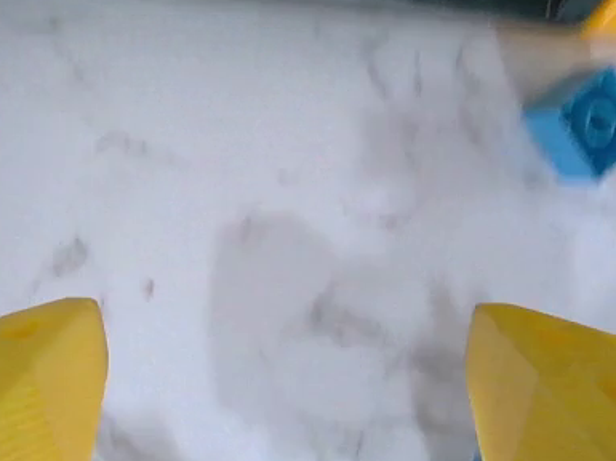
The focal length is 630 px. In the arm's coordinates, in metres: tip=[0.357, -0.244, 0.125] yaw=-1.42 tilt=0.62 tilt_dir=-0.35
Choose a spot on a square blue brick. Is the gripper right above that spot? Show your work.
Square blue brick: pixel (588, 125)
Spot straight below the gripper: (176, 238)
Offset right in the image ≈ 0.140 m
Offset up in the image ≈ 0.038 m
Image right, in the arm's axes = (cos(yaw), sin(yaw)) = (cos(-1.42), sin(-1.42)) = (0.150, -0.989)
Image up, in the arm's axes = (-sin(yaw), cos(yaw)) = (0.989, 0.150)
Move = offset right · image right + offset up · image up = 0.140 · (0.150, -0.989) + 0.038 · (0.989, 0.150) = (0.059, -0.133) m
Target = tip + move = (0.357, -0.244) + (0.059, -0.133) = (0.416, -0.377) m
Distance to move = √(0.059² + (-0.133)²) = 0.145 m
Lined up (within 0.02 m)? 0.145 ≥ 0.02, so no
